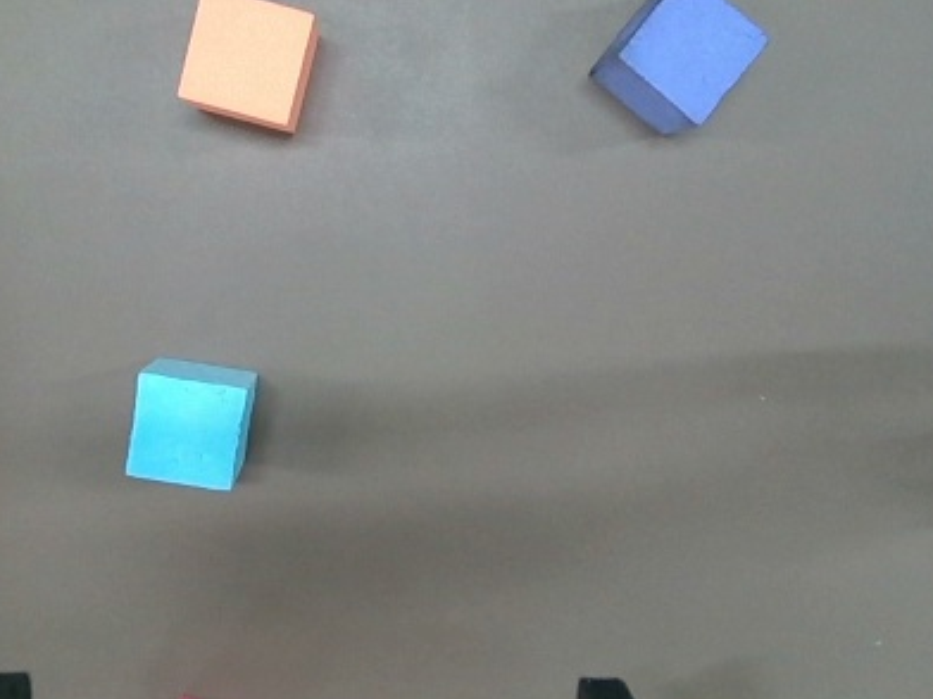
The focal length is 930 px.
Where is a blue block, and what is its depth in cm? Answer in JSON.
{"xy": [689, 43], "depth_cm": 48.7}
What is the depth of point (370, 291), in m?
0.564
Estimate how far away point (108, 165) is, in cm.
54.9
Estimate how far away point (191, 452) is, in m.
0.516
